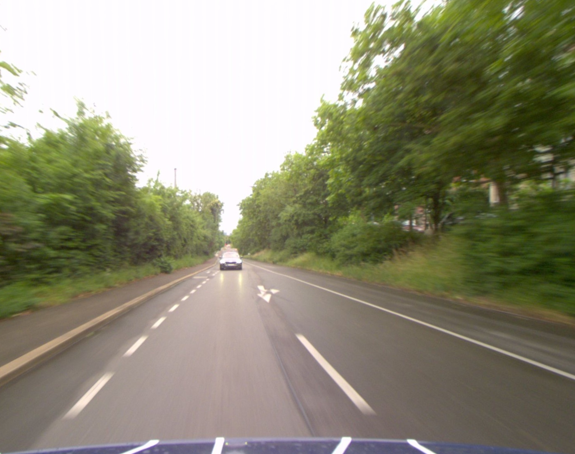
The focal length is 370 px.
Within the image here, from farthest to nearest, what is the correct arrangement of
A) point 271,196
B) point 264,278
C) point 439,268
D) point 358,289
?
1. point 271,196
2. point 264,278
3. point 358,289
4. point 439,268

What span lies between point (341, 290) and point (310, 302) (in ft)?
14.2

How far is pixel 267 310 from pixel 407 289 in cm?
745

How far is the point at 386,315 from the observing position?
9558 mm

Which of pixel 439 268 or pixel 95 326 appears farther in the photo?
pixel 439 268

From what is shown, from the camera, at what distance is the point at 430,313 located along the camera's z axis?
34.9 feet

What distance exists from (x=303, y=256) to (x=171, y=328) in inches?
1088

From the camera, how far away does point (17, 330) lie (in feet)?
20.7

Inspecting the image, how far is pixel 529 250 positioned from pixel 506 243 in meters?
0.91

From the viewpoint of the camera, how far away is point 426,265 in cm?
1578

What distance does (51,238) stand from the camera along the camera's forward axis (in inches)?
372

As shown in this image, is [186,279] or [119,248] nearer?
[119,248]

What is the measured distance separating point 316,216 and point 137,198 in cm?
1777

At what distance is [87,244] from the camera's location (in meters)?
12.2

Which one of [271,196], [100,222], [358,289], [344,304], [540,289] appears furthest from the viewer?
[271,196]

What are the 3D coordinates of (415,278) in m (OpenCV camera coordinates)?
(4.74, 2.02, 15.43)

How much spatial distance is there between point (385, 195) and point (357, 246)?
22.8 feet

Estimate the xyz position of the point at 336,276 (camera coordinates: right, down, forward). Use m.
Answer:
(2.81, 3.15, 24.09)

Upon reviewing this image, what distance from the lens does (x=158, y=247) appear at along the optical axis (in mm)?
22376

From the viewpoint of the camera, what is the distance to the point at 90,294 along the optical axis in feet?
36.0

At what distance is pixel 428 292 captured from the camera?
1402 cm

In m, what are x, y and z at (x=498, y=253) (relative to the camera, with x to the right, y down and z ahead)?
(5.50, 0.76, 11.22)
